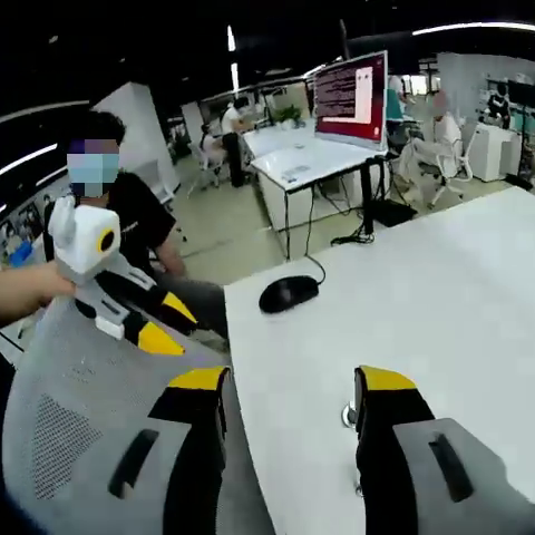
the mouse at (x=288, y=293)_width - 2 inches
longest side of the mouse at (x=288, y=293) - 4 inches
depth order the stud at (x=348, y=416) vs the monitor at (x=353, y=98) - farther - the monitor
